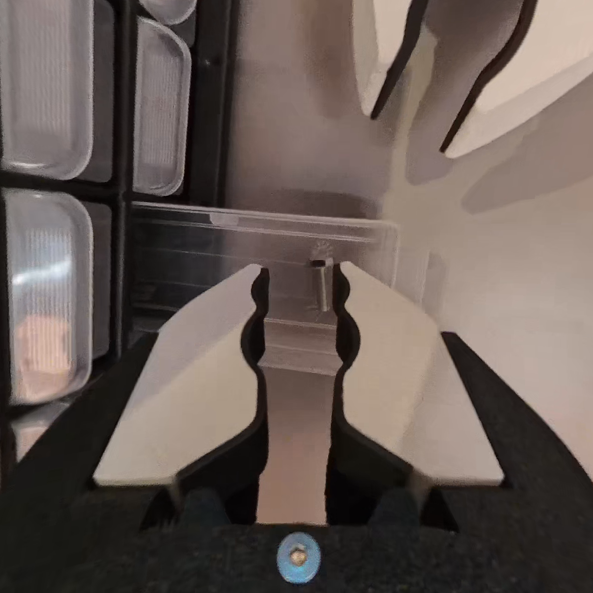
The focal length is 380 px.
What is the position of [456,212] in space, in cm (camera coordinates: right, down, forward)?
(7.2, -3.8, 16.6)

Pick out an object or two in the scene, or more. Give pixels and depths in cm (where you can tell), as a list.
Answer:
- pulled-out drawer [274, 260]
- small metal pin [321, 287]: 15.8 cm

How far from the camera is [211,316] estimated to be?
0.328ft

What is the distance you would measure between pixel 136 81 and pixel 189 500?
12.8 centimetres

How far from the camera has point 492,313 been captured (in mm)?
170

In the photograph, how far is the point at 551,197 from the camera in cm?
15.7

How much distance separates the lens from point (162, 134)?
13.3 cm

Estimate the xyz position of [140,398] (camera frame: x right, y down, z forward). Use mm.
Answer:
(-31, 21, 77)

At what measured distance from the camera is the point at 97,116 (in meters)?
0.114

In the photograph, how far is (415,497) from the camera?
2.42 inches

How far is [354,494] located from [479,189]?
0.161 meters

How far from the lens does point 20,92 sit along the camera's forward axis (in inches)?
3.40

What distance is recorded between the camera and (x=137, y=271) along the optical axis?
0.178m

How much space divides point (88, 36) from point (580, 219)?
0.605 feet
